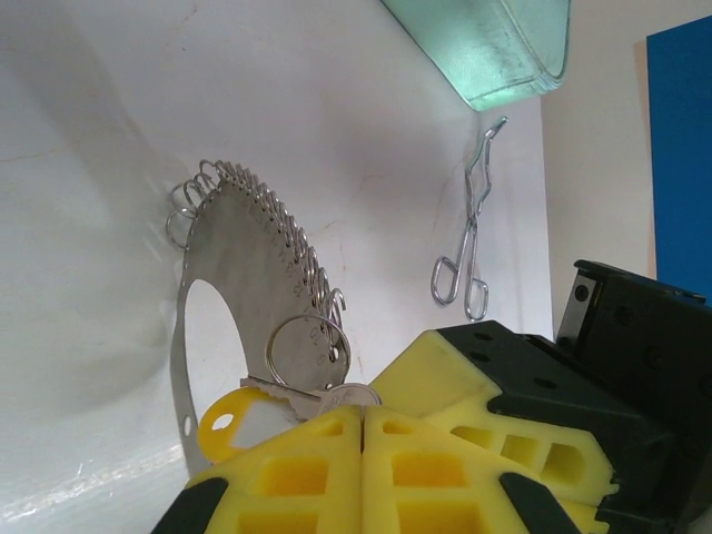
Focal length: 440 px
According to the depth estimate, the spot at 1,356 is 17.8 centimetres from the camera.
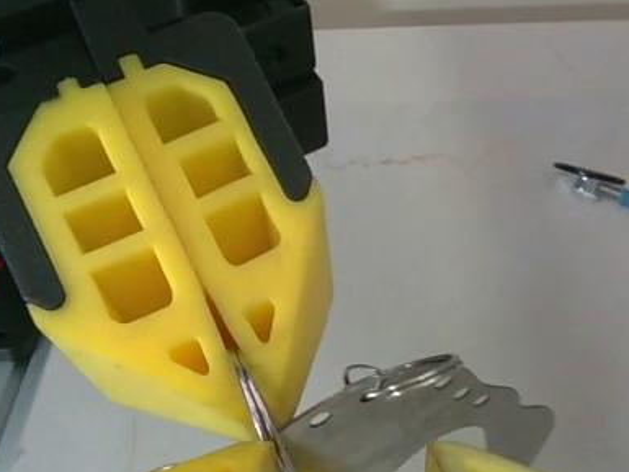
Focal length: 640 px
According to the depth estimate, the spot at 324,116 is 17.3 centimetres from the camera.
